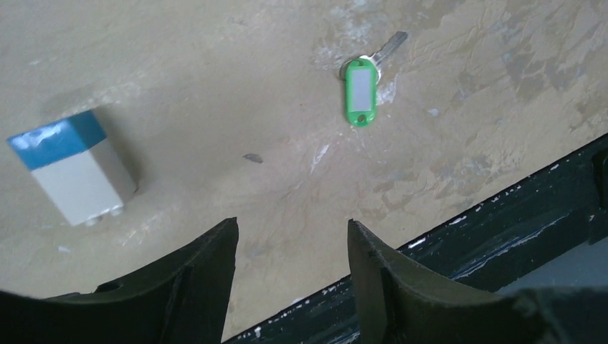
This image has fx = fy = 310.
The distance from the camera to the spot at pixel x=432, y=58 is 24 centimeters.
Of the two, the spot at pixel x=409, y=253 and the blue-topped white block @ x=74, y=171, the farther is the spot at pixel x=409, y=253.
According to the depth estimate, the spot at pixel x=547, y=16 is 25 centimeters from the camera.
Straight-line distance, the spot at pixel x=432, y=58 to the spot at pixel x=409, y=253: 17 centimeters.
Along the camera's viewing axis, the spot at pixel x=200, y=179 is 22 centimeters out.
